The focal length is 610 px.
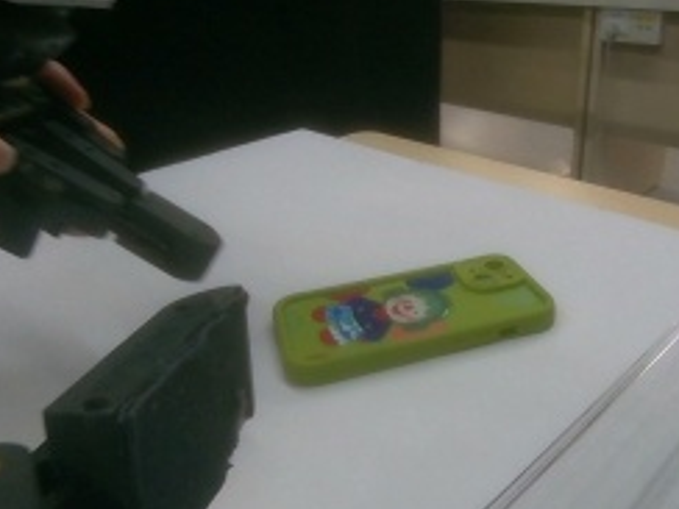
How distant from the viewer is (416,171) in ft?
1.870

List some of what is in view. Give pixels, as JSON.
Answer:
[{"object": "clear case", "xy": [677, 499]}]

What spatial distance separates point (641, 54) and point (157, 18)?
1206mm

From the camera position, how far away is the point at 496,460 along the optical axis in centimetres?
24.5

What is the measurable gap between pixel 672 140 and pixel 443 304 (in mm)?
1555

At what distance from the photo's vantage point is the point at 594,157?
177.3cm

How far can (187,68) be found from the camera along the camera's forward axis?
1233 mm

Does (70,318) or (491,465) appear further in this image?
(70,318)

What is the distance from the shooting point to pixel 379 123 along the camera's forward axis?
1696 millimetres

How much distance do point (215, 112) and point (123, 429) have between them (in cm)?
129.9

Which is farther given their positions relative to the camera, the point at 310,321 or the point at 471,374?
the point at 310,321

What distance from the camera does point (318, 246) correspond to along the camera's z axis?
0.450m

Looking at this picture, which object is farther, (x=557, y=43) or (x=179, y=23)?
(x=557, y=43)

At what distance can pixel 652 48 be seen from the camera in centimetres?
152.3

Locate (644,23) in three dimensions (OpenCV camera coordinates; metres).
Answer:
(0.798, -0.610, 1.507)

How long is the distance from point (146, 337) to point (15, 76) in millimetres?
230

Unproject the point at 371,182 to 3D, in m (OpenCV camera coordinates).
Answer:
(0.031, -0.066, 0.556)

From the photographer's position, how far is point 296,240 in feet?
1.519
